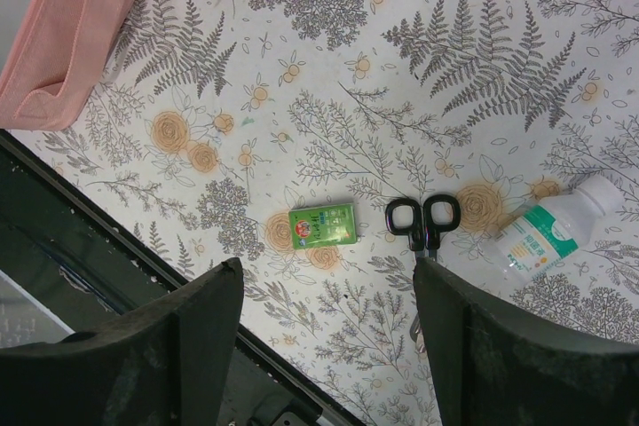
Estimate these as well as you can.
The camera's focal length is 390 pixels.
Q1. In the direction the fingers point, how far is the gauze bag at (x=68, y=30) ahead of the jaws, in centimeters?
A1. 22.9 cm

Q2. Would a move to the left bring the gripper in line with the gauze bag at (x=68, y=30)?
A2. Yes

